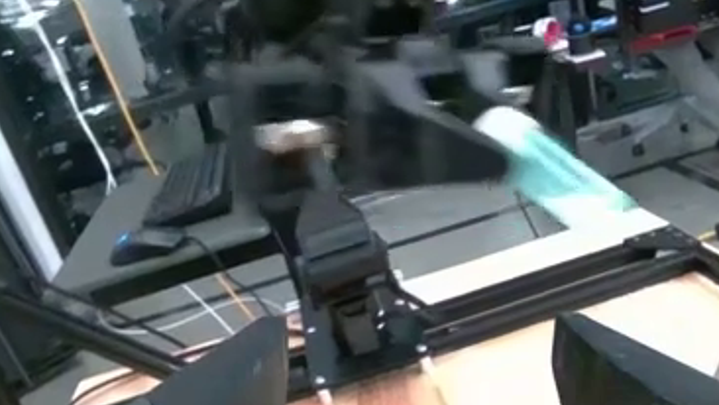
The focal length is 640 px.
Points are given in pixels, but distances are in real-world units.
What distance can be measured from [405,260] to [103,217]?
1646 millimetres

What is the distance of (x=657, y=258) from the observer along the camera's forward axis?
67.5 cm

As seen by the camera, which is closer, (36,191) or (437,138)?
(437,138)

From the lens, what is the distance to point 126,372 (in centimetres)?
77.7

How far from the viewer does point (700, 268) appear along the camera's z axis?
2.152 ft

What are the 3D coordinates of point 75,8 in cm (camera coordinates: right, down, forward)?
(-142.9, -97.3, 325.7)

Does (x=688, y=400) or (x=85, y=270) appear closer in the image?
(x=688, y=400)

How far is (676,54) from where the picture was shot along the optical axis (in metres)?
2.83

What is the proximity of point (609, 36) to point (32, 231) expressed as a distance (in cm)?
280.9

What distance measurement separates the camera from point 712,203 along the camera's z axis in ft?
8.14

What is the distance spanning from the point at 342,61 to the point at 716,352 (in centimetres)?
44.2

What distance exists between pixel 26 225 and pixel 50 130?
1.762 ft

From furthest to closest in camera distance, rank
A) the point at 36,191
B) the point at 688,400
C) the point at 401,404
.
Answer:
the point at 36,191
the point at 401,404
the point at 688,400

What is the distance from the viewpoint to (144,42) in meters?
3.35

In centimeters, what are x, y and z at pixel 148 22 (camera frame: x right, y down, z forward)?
(-108.6, -92.3, 332.5)

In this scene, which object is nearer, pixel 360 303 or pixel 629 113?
pixel 360 303

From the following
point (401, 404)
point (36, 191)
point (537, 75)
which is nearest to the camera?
point (537, 75)

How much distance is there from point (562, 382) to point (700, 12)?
2.39m

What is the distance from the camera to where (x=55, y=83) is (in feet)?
10.99

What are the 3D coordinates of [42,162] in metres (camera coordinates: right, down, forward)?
(-1.701, -0.214, 3.443)

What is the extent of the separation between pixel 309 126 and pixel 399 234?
2.71m

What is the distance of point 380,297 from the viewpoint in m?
0.66

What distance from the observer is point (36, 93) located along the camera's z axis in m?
3.35
